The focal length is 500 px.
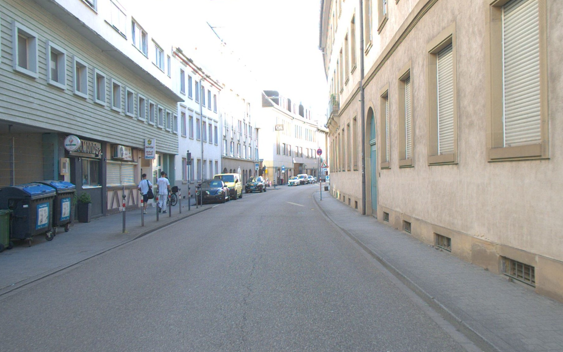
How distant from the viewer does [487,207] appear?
7.78m

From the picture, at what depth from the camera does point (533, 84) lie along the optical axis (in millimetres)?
6700

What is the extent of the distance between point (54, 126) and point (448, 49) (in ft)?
37.5

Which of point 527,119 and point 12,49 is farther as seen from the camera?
point 12,49

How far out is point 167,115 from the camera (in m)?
30.7

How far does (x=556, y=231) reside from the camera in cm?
595

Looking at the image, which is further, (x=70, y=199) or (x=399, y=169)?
(x=70, y=199)

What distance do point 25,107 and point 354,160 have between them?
45.5ft

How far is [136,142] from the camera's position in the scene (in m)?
23.9

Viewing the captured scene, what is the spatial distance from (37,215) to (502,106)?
424 inches

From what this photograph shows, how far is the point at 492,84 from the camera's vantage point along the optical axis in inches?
294

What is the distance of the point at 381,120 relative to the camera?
16.1 meters

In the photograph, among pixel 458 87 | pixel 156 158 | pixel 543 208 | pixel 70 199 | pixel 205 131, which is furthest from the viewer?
pixel 205 131

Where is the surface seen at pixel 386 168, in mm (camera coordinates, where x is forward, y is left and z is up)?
(15542, -3278, 213)

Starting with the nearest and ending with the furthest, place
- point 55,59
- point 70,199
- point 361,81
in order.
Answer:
point 70,199, point 55,59, point 361,81

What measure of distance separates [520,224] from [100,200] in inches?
661

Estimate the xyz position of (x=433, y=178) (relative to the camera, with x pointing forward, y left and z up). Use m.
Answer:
(10.27, -3.14, -0.04)

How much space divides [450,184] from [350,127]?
14.7 meters

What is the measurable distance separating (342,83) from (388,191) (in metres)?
14.2

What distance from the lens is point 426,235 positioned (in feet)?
35.7

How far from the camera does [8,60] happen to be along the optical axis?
12589 mm

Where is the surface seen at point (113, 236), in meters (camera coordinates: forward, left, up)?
(13.63, 4.59, -1.58)
